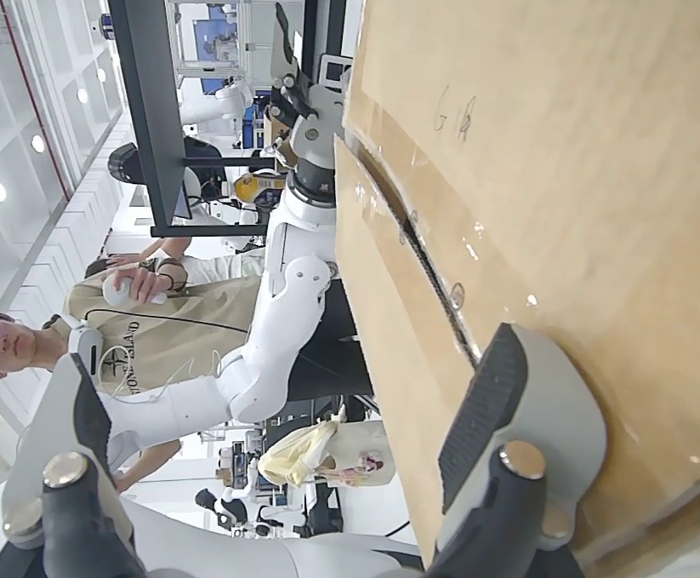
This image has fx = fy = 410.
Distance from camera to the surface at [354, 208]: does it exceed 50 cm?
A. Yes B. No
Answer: B
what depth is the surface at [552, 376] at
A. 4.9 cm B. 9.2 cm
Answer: B
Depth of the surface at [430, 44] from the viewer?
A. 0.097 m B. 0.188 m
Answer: B
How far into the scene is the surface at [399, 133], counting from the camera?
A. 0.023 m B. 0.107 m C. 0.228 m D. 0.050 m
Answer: C
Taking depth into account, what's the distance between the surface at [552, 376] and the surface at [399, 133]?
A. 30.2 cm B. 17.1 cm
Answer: B
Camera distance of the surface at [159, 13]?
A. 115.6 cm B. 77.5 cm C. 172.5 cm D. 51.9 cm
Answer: B
